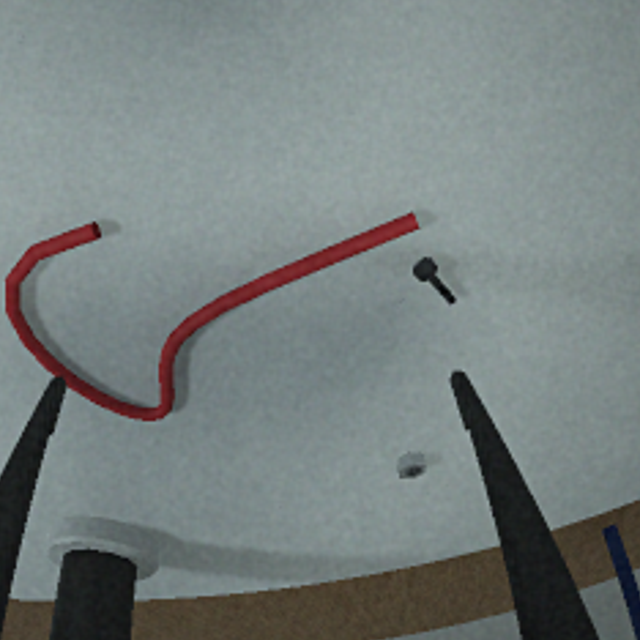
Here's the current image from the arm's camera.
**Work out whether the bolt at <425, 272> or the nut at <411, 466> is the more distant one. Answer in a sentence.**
Of the pair the bolt at <425, 272> and the nut at <411, 466>, the one farther out is the nut.

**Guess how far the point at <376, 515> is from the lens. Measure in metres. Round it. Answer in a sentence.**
The estimated depth of the point at <376, 515> from the camera is 0.36 metres.

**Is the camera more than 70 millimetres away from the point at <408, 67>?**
yes

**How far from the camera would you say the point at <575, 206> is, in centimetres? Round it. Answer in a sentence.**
The z-distance from the camera to the point at <575, 206> is 20 centimetres.

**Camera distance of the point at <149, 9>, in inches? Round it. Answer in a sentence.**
The range from the camera to the point at <149, 9> is 5 inches.

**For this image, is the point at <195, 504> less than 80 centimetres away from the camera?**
yes

